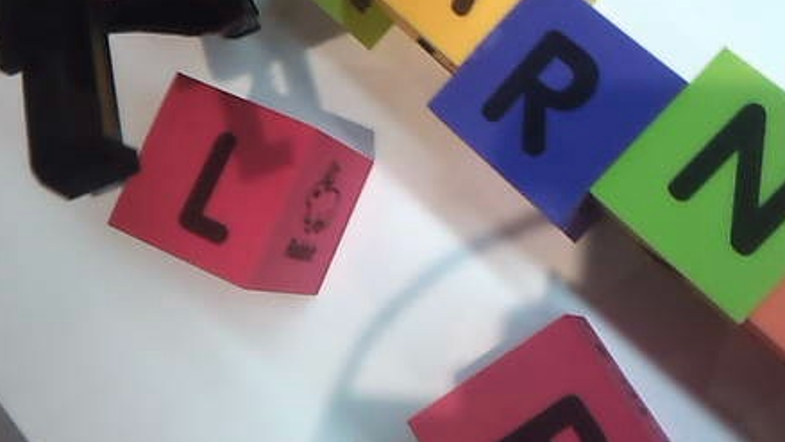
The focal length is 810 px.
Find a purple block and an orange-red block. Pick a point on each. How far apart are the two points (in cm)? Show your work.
Purple block: at (557, 90), depth ≈ 21.7 cm
Orange-red block: at (242, 192), depth ≈ 23.5 cm
Difference across the image ≈ 9.3 cm
Depth difference = 23.5 - 21.7 = 1.8 cm
Total distance = √(difference across the image² + depth difference²) = √(9.3² + 1.8²) = 9.5 cm
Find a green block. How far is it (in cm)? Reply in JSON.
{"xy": [735, 238], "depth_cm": 20.0}
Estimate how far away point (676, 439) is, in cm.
24.4
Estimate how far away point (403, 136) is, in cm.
28.0
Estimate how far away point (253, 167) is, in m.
0.236
